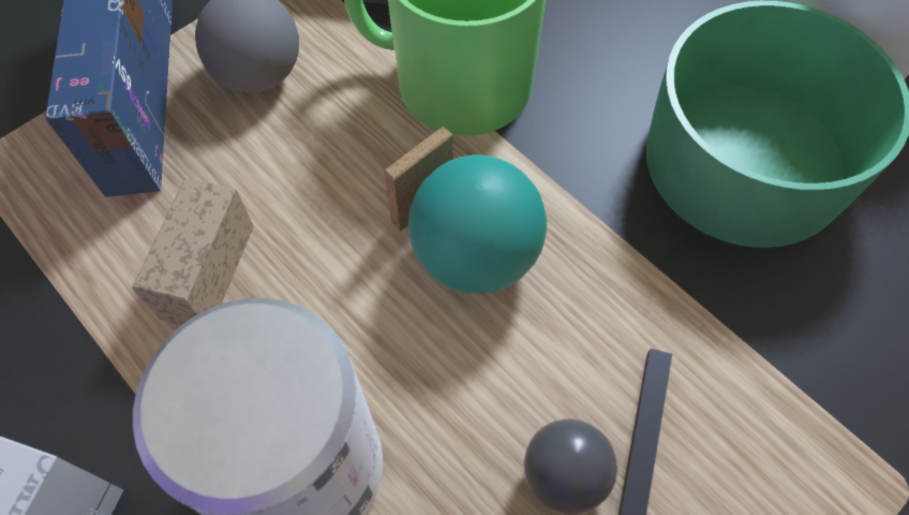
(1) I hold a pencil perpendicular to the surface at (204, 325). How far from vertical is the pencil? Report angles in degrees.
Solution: 0 deg
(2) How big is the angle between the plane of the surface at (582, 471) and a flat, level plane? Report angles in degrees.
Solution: 21 deg
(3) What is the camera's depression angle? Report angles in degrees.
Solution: 62 deg
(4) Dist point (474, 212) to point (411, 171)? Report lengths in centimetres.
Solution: 4.9 centimetres
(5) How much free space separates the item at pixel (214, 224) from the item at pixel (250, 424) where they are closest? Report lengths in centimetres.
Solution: 4.8 centimetres
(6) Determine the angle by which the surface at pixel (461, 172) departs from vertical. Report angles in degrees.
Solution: 67 deg
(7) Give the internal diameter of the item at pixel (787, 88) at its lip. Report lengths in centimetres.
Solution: 11.0 centimetres
